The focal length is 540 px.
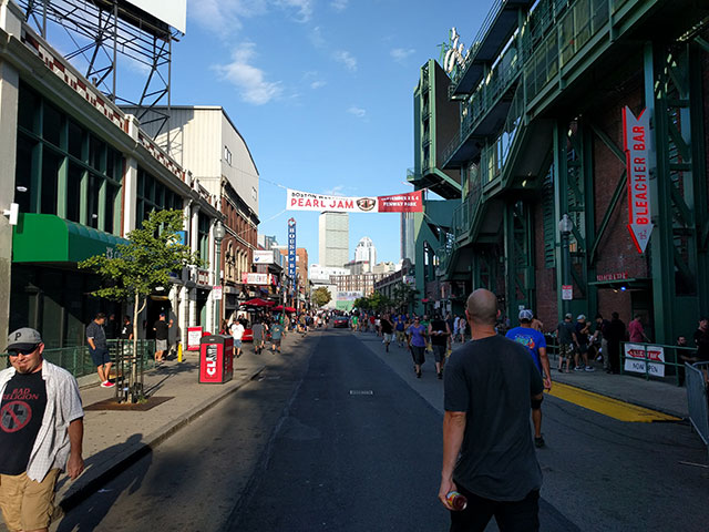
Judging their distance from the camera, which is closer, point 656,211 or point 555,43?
point 656,211

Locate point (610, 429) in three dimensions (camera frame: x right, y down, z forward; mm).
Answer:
(3992, 2544, 8445)

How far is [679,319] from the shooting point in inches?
558

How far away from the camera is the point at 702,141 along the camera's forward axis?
15.4 metres

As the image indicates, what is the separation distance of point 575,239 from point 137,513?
68.8 ft

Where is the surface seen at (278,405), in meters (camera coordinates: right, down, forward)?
(-1.53, 2.81, 10.97)

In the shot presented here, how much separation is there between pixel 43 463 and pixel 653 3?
1541 cm

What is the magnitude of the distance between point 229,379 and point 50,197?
642 centimetres

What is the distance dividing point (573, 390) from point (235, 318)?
31.3m

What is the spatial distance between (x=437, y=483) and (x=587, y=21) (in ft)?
51.4

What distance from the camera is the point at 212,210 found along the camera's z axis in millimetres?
31109

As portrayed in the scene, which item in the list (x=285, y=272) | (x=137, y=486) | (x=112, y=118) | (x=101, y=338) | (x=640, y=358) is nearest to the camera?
(x=137, y=486)

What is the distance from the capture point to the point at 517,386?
116 inches

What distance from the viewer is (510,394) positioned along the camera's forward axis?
293 centimetres

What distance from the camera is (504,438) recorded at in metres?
2.89

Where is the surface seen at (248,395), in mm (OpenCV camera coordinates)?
(-2436, 2972, 12492)

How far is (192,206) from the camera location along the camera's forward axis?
28172mm

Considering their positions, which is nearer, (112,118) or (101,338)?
(101,338)

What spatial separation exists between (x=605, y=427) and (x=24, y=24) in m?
14.0

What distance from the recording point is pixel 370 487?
18.5 ft

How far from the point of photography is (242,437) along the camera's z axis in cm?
809

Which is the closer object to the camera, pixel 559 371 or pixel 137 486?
pixel 137 486

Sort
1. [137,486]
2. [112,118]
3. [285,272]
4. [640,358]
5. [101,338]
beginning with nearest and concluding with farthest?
[137,486]
[101,338]
[640,358]
[112,118]
[285,272]
